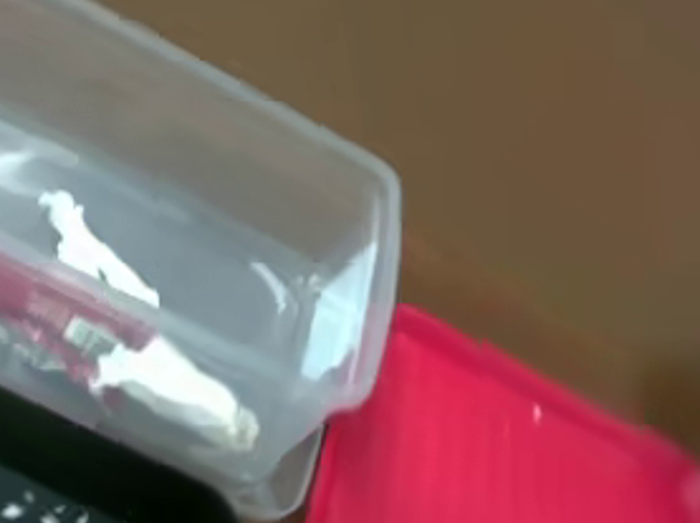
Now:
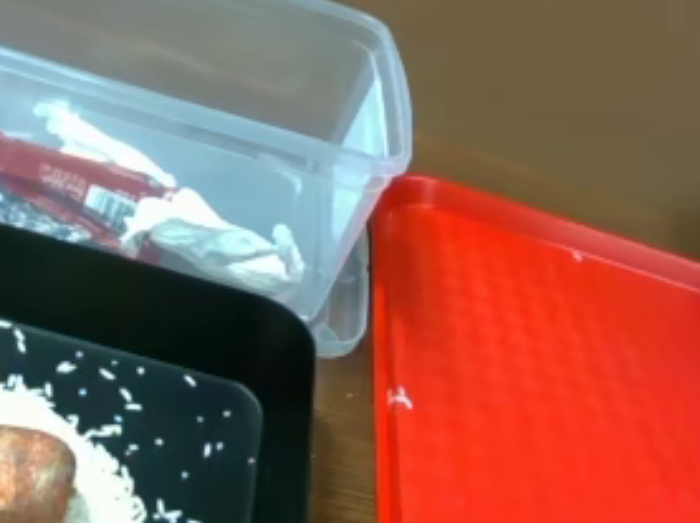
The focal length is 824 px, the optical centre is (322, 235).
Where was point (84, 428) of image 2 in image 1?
out of view
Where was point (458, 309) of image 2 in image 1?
[403, 470]
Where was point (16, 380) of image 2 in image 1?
out of view
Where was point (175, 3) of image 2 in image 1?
[198, 113]
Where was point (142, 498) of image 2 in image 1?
out of view
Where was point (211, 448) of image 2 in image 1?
out of view
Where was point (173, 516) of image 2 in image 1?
out of view
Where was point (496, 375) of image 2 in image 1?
out of view
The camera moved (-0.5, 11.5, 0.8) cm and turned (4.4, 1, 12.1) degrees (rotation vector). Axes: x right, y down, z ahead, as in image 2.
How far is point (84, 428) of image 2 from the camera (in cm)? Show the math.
In image 1: out of view, so can't triangulate
Estimated depth: about 30.1 cm
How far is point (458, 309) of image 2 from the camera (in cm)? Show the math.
In image 1: (403, 470)
Lens distortion: small
With the camera's turn undone = (403, 470) rotated by (-4.4, -1, -12.1) degrees = (446, 518)
Disparity in y = 518 - 309 = 209 px
Pixels from centre = 518 - 235 = 283 px
Depth = (focal length * move down - pixels from centre * move ahead) / disparity = (824 * 11.5 - 283 * 0.8) / 209 = (9476 - 226.4) / 209 = 9249.6 / 209 = 44.3 cm
